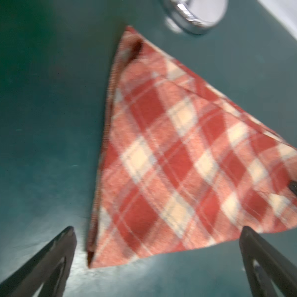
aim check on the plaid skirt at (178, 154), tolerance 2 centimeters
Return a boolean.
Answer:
false
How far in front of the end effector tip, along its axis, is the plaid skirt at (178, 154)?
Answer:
15.1 centimeters
